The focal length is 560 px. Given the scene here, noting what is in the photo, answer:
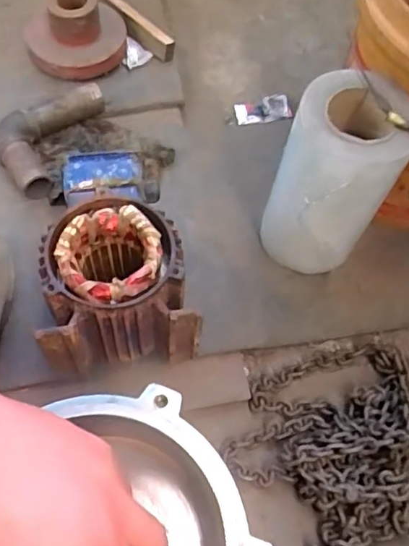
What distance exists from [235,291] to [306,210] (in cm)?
19.8

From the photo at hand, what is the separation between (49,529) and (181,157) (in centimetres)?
74.2

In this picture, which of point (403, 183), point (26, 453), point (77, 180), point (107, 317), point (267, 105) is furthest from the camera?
point (267, 105)

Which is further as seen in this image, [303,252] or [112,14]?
[112,14]

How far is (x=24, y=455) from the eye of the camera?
0.24 metres

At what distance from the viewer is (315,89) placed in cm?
63.5

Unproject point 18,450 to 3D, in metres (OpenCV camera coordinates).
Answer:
(-0.081, 0.078, 0.238)

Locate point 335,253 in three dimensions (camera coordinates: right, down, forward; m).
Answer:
(0.179, -0.026, 0.783)

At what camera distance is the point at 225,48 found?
1.04 metres

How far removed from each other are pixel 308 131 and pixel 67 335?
34.1 centimetres

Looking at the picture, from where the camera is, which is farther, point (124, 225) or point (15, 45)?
point (15, 45)

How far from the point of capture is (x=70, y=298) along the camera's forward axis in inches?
23.10

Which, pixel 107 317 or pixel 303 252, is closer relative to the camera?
pixel 107 317

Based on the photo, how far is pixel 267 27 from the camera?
108.3 cm

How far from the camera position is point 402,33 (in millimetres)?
622

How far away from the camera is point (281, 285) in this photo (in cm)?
82.1

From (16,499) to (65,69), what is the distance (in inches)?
33.64

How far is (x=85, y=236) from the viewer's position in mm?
630

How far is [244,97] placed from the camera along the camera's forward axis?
0.99 meters

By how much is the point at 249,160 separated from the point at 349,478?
49.5cm

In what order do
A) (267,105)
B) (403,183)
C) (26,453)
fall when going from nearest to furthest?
(26,453), (403,183), (267,105)

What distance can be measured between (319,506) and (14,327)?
0.46m

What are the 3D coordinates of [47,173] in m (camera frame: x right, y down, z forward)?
(-0.232, -0.146, 0.826)
